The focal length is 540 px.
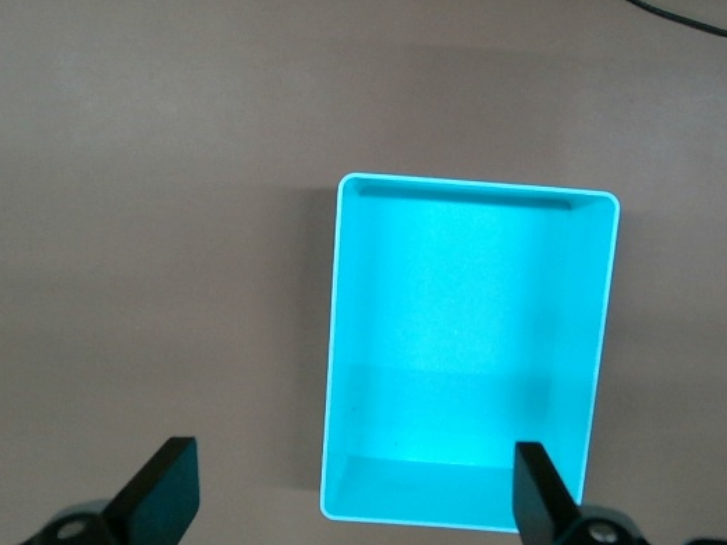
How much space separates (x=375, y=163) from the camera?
55.7 cm

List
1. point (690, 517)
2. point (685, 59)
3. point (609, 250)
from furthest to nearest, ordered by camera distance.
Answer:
1. point (690, 517)
2. point (685, 59)
3. point (609, 250)

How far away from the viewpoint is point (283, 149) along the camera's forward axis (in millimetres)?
562

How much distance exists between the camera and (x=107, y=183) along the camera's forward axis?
0.58 m

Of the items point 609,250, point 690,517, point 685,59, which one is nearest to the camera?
point 609,250

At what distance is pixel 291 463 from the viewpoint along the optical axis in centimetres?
61.2

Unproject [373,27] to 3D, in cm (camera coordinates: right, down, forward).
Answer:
(1.1, -24.9, 53.7)

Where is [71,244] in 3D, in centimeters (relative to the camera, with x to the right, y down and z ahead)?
(-31.2, -3.0, 59.3)

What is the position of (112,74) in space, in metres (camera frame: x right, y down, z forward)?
(-0.259, -0.205, 0.563)

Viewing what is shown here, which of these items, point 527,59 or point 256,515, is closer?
point 527,59

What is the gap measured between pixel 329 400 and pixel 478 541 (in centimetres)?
28.8

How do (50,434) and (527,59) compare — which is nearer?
(527,59)

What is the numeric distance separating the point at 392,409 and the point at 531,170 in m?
0.29

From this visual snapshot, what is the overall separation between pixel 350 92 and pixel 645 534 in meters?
0.58

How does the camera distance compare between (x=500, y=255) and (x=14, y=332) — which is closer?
(x=500, y=255)

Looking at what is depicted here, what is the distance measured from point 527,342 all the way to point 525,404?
0.07m

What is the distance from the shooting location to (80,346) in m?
0.61

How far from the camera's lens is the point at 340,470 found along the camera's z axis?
0.55 metres

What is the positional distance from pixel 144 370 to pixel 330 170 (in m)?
0.30

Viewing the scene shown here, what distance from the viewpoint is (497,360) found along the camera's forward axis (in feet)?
1.88

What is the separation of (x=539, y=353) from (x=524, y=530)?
458mm

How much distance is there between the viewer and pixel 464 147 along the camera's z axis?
0.55m

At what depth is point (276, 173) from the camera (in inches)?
22.27
